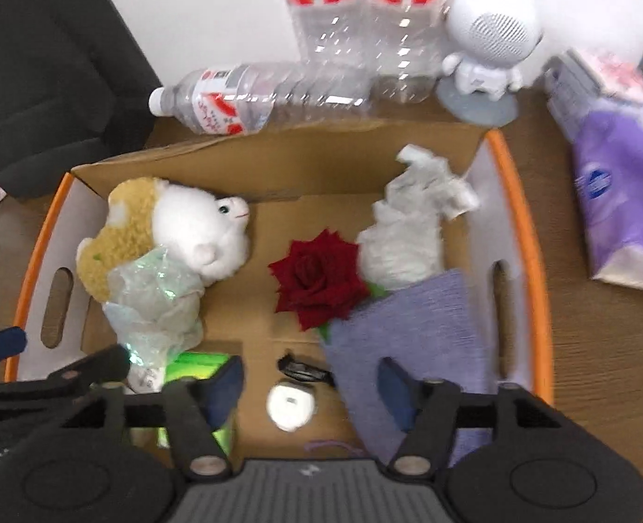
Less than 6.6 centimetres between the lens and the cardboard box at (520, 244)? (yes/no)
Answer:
no
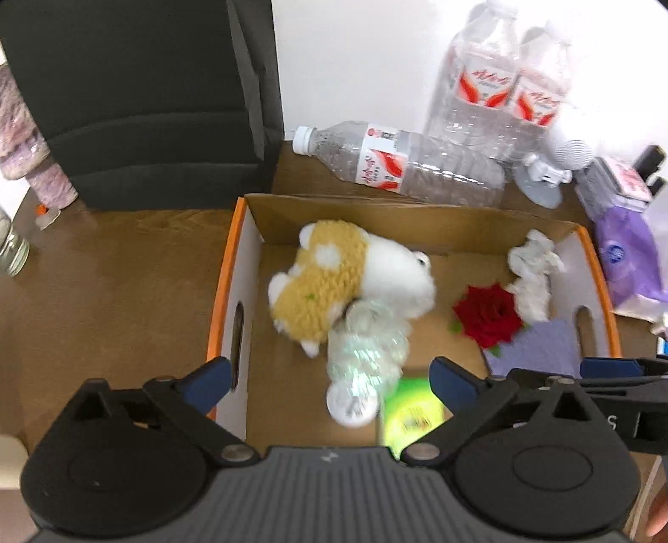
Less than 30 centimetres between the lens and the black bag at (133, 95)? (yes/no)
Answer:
yes
